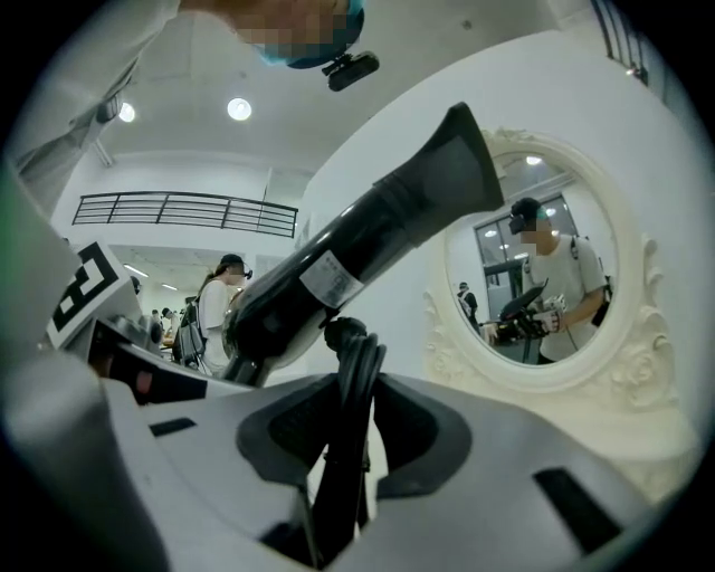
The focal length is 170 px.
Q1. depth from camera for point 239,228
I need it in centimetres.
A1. 305.2 cm.

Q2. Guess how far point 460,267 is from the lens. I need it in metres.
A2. 0.467 m.

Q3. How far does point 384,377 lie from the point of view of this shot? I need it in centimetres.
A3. 9.5 cm.

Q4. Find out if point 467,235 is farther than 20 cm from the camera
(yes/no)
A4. Yes.

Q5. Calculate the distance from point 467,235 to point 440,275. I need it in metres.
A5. 0.151 m.

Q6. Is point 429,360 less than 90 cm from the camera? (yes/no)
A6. Yes.

